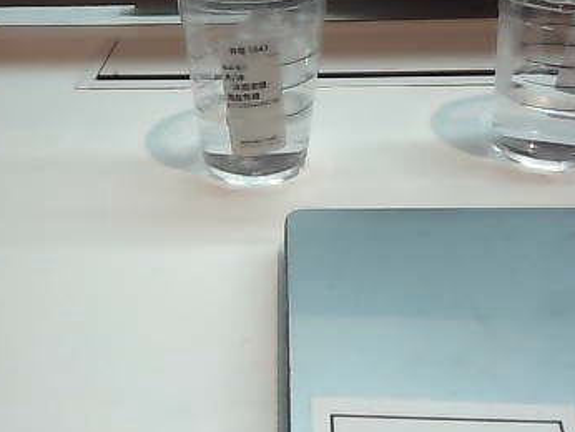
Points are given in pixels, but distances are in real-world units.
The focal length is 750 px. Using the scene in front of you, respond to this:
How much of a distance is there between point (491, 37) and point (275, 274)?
38.4 cm

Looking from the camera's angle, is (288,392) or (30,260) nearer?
(288,392)

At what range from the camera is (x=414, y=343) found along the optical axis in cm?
30.3

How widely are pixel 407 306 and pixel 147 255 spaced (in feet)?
0.464

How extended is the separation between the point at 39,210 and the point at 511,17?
287 millimetres

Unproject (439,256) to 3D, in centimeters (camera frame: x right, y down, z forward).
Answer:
(6.9, 1.9, 35.4)

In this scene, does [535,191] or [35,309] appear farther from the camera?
[535,191]

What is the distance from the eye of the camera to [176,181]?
456 mm

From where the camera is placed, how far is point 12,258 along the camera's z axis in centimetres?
38.6

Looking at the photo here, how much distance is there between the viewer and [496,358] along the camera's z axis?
0.975ft

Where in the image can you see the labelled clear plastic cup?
[250, 58]

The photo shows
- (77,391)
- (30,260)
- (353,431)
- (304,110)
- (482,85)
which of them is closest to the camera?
(353,431)

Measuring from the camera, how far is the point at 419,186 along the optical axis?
452 millimetres

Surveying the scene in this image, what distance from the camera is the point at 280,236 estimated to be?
0.406 meters

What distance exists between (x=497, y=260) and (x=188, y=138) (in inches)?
9.29

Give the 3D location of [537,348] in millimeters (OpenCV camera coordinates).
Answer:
(95, 51, 302)

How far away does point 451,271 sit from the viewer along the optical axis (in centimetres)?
34.4

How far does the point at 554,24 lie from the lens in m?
0.416
